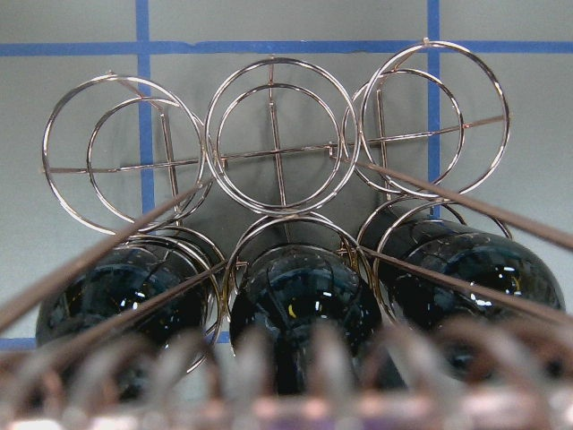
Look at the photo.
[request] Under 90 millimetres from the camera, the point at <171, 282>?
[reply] No
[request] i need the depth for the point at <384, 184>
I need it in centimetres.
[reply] 34.3
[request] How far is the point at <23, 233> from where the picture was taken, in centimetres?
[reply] 33.5
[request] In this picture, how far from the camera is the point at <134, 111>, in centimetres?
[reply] 33.3
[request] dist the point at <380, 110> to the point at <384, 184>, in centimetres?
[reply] 6.0
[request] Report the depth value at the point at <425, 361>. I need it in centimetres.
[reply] 19.8
